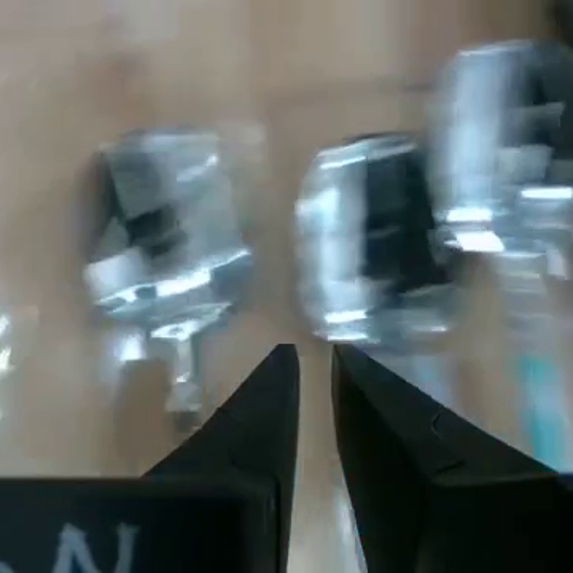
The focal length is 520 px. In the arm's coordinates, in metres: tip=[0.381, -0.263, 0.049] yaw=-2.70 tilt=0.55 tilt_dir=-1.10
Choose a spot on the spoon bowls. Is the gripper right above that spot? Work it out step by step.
Spoon bowls: at (366, 239)
Where the gripper would land: (314, 373)
Error right in the image ≈ 0.012 m
Error up in the image ≈ 0.033 m
Image right, in the arm's axes = (cos(yaw), sin(yaw)) = (cos(-2.70), sin(-2.70)) = (-0.904, -0.427)
Image up, in the arm's axes = (-sin(yaw), cos(yaw)) = (0.427, -0.904)
Move = error right * image right + error up * image up = 0.012 * (-0.904, -0.427) + 0.033 * (0.427, -0.904) = (0.003, -0.035) m
Target = tip + move = (0.381, -0.263) + (0.003, -0.035) = (0.384, -0.298) m
Length of the move = sqrt(0.003^2 + (-0.035)^2) = 0.035 m
Lined up (within 0.02 m)? 0.035 >= 0.02, so no
